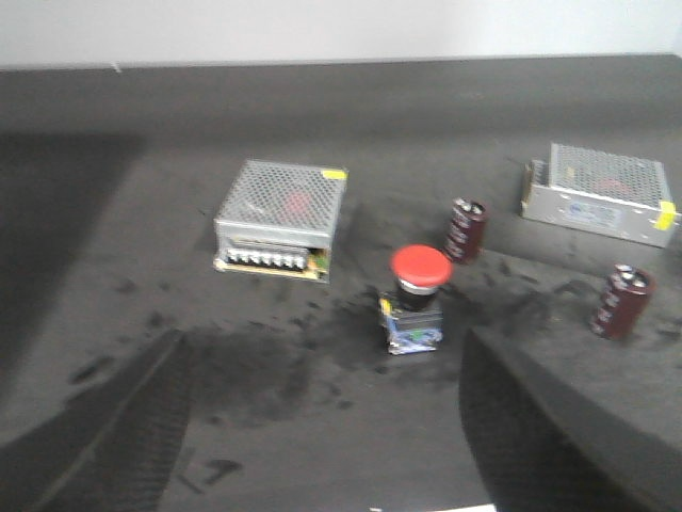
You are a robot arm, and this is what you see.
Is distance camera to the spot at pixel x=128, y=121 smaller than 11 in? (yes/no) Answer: no
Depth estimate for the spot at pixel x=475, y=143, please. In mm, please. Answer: 655 mm or so.
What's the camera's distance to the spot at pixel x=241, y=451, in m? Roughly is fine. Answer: I'd say 0.32 m.
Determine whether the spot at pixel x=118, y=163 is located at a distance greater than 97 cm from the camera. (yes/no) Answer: no
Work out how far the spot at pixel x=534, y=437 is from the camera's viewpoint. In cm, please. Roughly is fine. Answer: 9 cm, roughly.
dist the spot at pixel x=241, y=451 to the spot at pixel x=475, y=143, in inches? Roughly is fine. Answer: Approximately 19 in.
